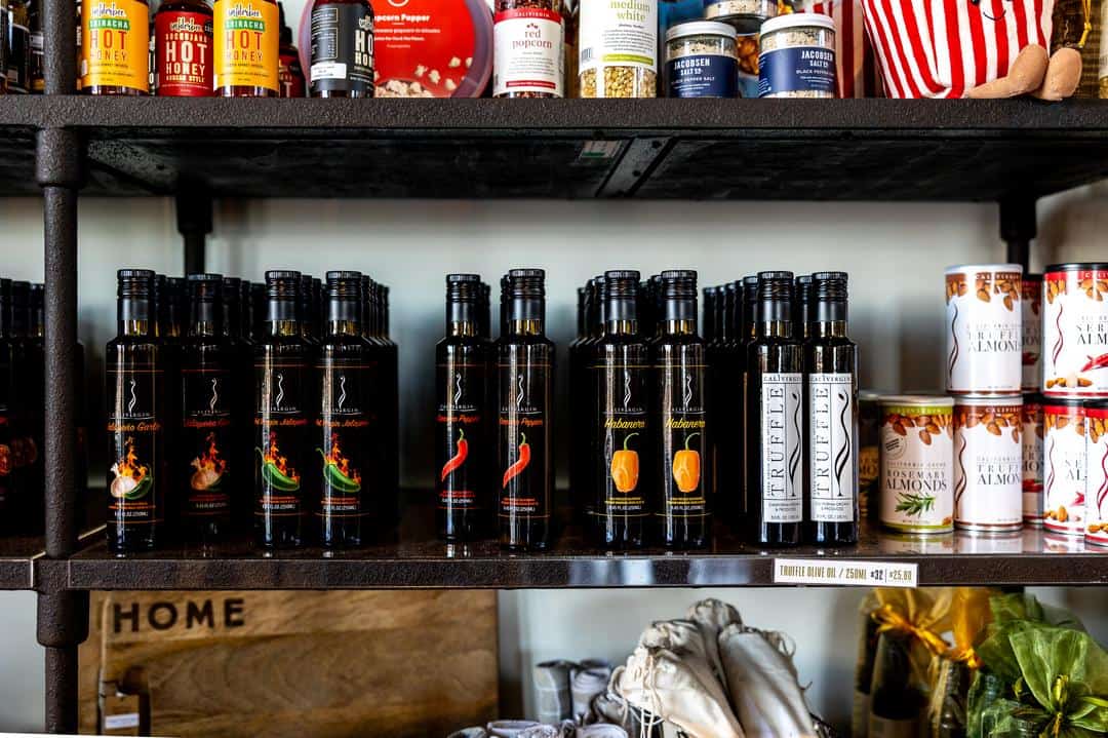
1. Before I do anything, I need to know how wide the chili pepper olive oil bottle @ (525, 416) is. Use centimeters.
Roughly 4.5 cm.
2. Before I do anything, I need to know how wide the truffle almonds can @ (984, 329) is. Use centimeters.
Roughly 7.0 cm.
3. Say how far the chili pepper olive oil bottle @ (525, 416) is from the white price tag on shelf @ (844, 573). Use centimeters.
approx 30.6 cm
